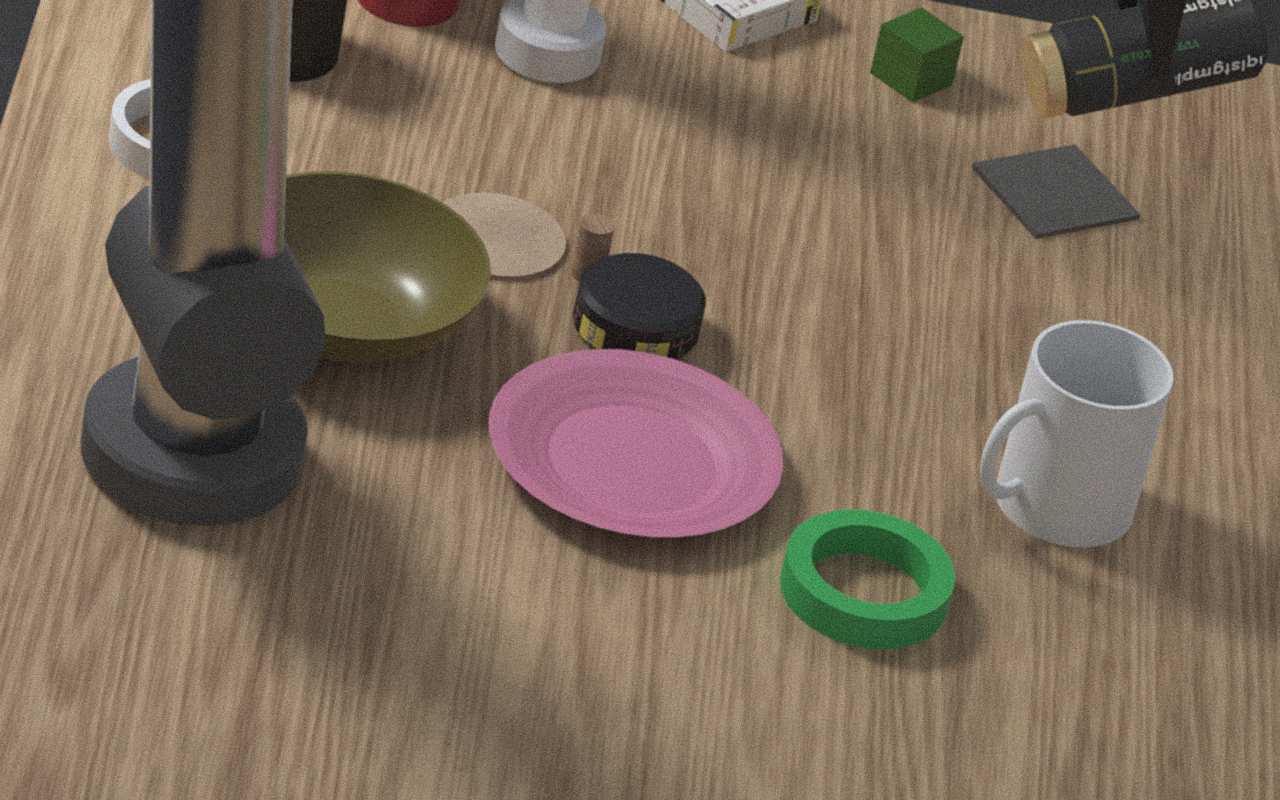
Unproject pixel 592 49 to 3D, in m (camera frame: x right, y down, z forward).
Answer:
(-0.033, -0.247, 3.561)

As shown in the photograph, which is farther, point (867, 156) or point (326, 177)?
point (867, 156)

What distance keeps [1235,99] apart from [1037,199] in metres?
0.234

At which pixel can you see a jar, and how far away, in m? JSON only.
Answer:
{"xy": [1123, 58], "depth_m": 3.237}

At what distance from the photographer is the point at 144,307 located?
10.018 ft

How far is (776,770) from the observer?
3028 millimetres

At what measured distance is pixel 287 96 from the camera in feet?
9.812

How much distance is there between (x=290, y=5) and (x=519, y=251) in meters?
0.481

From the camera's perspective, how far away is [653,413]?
3279mm

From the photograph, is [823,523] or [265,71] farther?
[823,523]

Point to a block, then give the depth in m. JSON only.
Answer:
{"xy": [916, 54], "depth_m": 3.606}

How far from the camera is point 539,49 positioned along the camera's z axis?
3.547 m

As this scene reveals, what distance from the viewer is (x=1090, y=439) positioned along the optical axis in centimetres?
319.5

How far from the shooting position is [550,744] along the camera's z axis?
301.3 cm

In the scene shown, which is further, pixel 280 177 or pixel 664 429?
pixel 664 429

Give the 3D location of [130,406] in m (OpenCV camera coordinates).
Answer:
(-0.317, 0.004, 3.144)

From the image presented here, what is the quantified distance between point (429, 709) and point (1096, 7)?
242.5 cm

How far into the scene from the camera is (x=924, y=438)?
3.313 meters

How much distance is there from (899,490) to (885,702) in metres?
0.212
